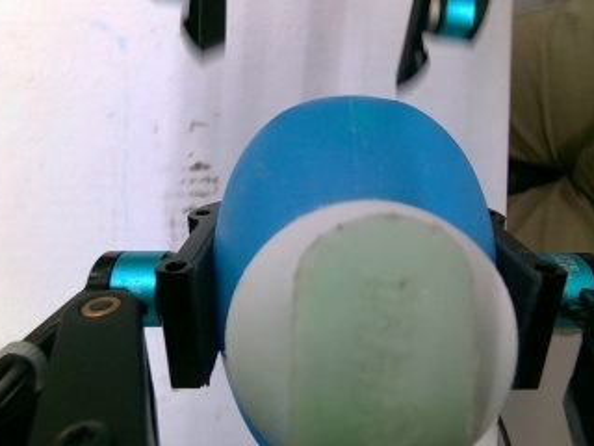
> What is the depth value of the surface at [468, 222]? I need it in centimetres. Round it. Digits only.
8
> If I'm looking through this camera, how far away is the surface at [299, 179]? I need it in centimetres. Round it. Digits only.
8
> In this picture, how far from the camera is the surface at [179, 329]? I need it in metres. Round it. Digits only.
0.08
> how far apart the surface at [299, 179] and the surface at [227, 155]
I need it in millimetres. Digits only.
252
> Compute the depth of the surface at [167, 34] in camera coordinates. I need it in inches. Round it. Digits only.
13
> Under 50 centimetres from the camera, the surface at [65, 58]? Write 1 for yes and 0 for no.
1
